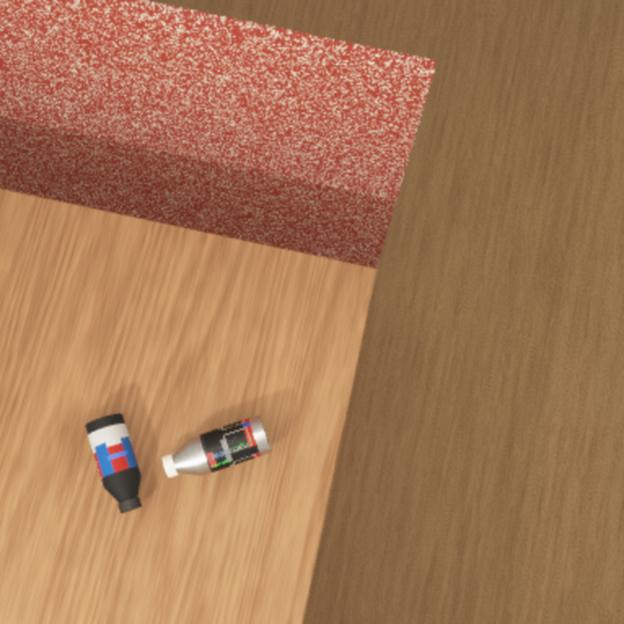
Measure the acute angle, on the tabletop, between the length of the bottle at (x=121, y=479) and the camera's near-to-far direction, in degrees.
21
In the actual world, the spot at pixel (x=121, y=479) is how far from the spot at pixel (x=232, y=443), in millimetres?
155
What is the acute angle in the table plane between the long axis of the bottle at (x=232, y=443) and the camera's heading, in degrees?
69
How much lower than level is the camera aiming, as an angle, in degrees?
77
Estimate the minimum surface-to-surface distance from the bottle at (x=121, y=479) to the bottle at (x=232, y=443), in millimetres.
36
